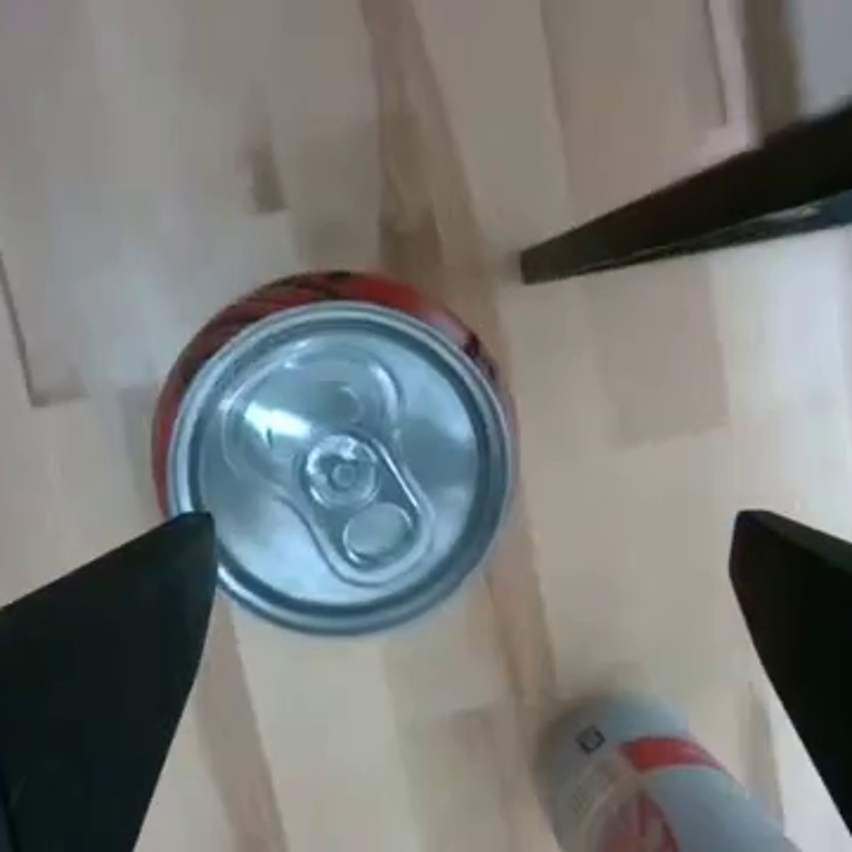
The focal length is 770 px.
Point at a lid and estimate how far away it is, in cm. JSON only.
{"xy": [341, 448], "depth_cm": 12.2}
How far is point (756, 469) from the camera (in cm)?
26.2
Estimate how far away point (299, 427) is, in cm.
12.0
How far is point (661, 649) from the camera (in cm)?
26.5
